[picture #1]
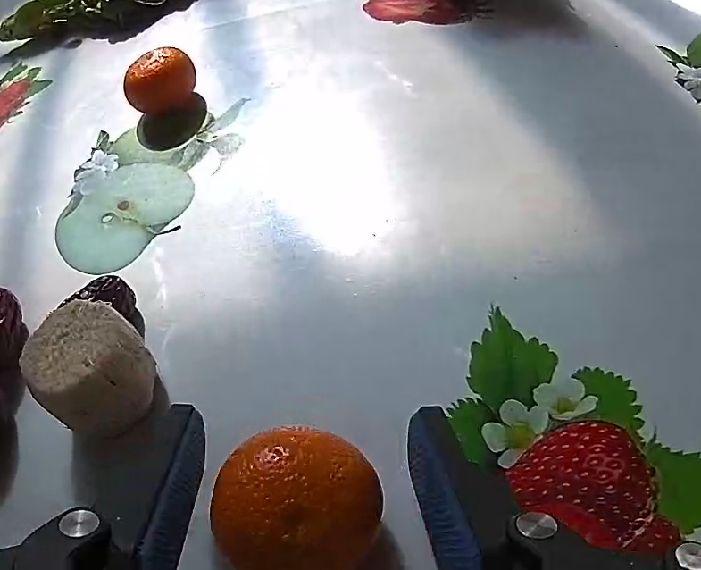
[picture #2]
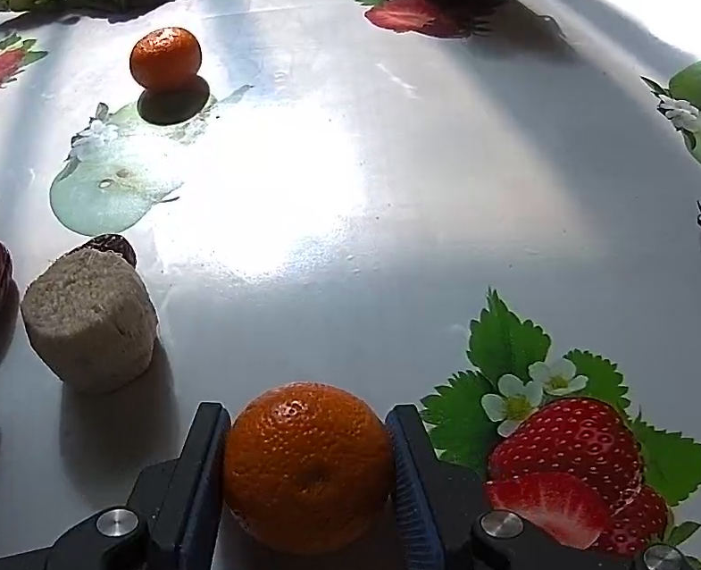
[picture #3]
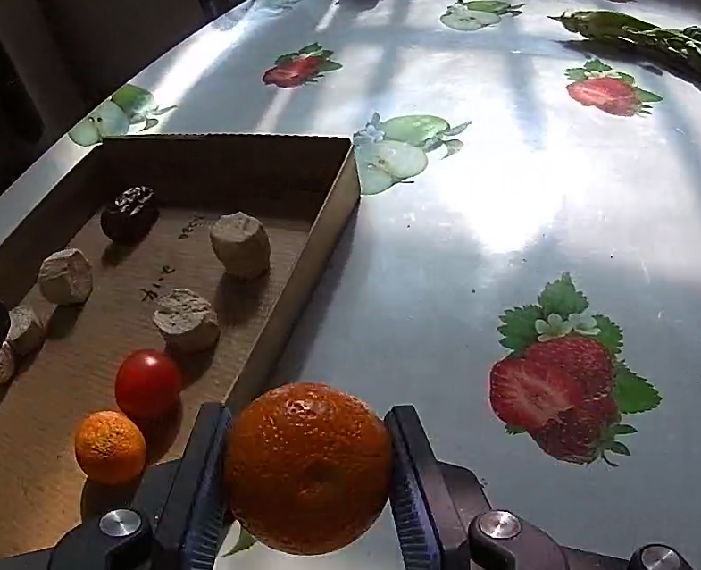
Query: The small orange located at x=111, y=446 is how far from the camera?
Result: 0.196 meters
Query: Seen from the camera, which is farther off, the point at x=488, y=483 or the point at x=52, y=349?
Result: the point at x=52, y=349
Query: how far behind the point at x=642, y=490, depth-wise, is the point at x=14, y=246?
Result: 0.131 meters
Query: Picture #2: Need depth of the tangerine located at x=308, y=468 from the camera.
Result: 0.097 meters
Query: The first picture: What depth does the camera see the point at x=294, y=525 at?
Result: 0.093 meters
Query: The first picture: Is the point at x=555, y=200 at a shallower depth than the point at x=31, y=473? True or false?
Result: false
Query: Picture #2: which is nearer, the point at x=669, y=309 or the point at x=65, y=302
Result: the point at x=65, y=302
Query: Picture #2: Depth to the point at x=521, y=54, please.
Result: 0.239 meters
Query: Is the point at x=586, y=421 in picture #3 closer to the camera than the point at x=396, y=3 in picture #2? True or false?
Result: true
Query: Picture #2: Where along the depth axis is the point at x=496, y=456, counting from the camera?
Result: 0.123 meters
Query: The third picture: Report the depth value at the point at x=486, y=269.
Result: 0.262 meters
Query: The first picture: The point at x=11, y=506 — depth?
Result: 0.129 meters
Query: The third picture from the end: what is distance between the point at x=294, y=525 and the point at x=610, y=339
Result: 0.092 meters
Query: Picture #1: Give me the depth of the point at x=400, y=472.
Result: 0.123 meters
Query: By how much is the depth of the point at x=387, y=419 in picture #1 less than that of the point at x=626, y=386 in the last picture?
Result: 0.075 meters
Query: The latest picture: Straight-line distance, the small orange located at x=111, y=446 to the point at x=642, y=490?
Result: 0.206 meters
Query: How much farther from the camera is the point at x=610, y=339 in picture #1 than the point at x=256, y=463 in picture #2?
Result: 0.034 meters
